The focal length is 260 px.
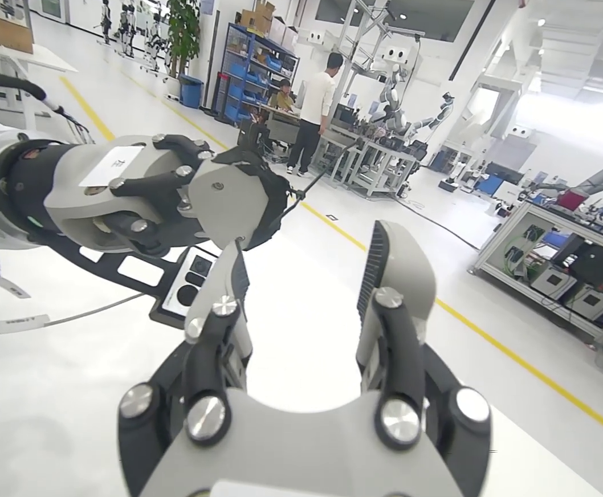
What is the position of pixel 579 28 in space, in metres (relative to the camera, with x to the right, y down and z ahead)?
(4.255, -3.366, 3.662)

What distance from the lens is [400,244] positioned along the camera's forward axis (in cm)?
9.5

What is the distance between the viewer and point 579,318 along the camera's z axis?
234.6 centimetres

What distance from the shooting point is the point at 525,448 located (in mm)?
457

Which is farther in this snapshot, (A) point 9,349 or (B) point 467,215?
(B) point 467,215

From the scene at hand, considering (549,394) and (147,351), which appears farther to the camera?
(549,394)

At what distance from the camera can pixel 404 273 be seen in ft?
0.284

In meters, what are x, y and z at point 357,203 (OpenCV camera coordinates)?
(0.818, -0.671, 3.700)

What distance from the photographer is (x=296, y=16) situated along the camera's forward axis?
20.032 ft

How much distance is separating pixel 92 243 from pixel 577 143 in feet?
22.953

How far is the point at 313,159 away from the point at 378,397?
4.622 meters

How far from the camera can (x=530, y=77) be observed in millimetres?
4902

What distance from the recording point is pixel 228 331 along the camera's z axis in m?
0.080

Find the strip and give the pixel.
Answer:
[305,188]

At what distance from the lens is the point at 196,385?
6.4 cm

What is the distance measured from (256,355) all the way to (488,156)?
719.7cm

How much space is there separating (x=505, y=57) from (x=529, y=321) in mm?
5598

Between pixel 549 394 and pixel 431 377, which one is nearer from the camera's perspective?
pixel 431 377
